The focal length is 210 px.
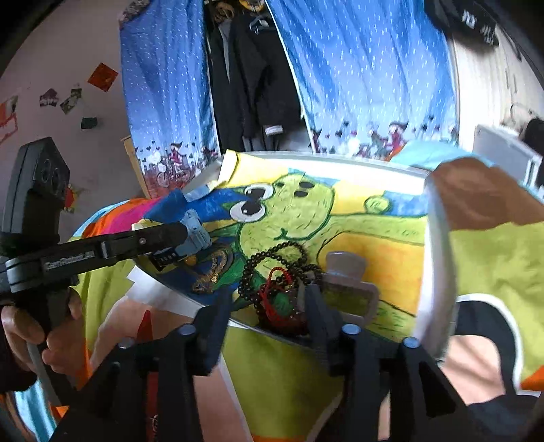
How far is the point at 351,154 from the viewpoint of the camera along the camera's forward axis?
0.740m

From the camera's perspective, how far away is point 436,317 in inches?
4.81

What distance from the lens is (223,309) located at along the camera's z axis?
9.3cm

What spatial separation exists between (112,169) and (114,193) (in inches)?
10.38

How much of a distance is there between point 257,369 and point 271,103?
91.2 centimetres

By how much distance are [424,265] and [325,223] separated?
123mm

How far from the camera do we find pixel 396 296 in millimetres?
157

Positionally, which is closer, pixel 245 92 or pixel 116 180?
pixel 245 92

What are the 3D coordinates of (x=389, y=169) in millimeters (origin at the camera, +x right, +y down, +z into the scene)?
(166, -92, 242)

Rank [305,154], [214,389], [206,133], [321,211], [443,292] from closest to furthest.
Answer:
[443,292], [214,389], [321,211], [305,154], [206,133]

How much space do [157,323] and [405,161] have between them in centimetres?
51.7

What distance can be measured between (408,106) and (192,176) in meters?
1.050

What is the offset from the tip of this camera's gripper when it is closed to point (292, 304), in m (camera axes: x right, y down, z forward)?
(0.018, 0.016, 0.027)

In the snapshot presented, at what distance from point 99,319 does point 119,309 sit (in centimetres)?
5.9

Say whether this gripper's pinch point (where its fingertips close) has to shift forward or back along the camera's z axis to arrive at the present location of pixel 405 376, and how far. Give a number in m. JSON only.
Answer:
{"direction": "back", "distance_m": 0.081}

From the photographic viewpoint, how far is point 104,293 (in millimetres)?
265

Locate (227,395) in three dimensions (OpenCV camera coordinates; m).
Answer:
(-0.038, 0.148, 0.150)

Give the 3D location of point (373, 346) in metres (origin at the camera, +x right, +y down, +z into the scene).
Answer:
(0.039, 0.041, 0.063)

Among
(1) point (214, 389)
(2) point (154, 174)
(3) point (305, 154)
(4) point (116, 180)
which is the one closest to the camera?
(1) point (214, 389)

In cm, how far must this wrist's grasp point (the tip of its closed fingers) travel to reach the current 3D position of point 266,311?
3.0

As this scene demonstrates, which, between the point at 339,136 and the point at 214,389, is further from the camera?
the point at 339,136

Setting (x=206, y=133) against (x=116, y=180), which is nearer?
(x=206, y=133)

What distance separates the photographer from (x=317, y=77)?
58.0 cm

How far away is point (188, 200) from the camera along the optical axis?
305 millimetres

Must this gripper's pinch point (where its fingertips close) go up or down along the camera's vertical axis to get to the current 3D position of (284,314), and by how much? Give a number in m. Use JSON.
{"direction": "down", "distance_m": 0.022}

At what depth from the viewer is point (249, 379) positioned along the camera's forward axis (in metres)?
0.152

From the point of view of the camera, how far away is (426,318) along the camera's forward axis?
0.435 ft
